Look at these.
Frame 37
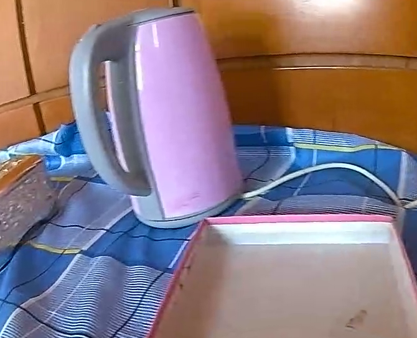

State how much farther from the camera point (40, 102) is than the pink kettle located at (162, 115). 38.5 cm
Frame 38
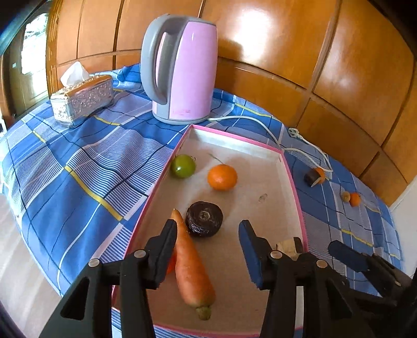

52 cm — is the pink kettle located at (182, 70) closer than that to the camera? yes
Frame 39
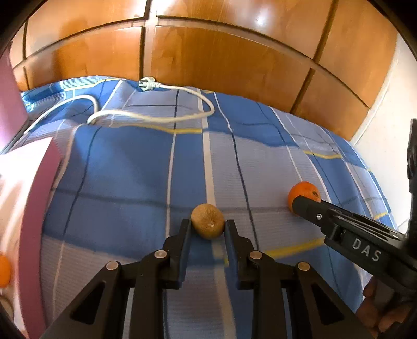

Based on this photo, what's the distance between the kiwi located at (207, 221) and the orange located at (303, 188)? 10.4 cm
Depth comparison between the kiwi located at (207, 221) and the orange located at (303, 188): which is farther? the orange
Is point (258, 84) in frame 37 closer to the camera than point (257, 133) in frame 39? no
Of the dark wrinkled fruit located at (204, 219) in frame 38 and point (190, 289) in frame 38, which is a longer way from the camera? the dark wrinkled fruit located at (204, 219) in frame 38
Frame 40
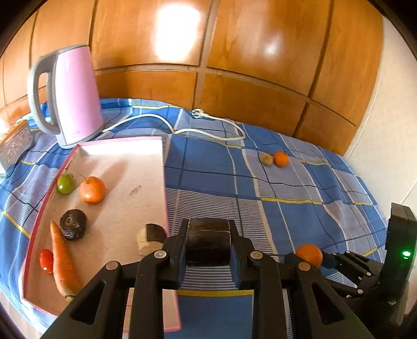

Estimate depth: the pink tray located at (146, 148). 28.2 cm
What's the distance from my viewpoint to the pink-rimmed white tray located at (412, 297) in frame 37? 23.2 cm
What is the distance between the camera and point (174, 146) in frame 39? 17.8 cm
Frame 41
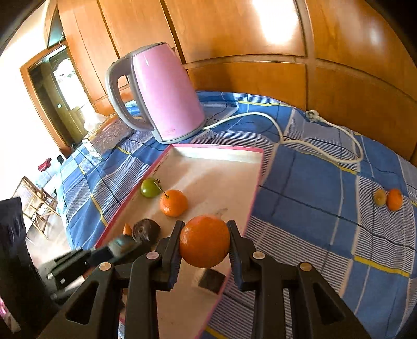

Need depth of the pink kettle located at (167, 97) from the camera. 29.4 cm
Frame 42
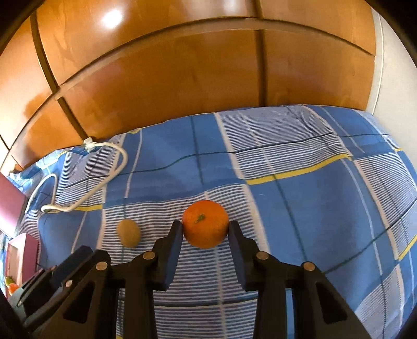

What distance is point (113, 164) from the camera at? 21.1 cm
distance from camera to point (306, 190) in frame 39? 13.8 cm
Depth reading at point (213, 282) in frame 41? 12.9 cm
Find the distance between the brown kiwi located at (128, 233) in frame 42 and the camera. 13.2 cm
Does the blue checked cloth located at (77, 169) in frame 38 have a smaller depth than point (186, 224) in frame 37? yes
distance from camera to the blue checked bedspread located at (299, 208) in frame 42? 13.2 cm
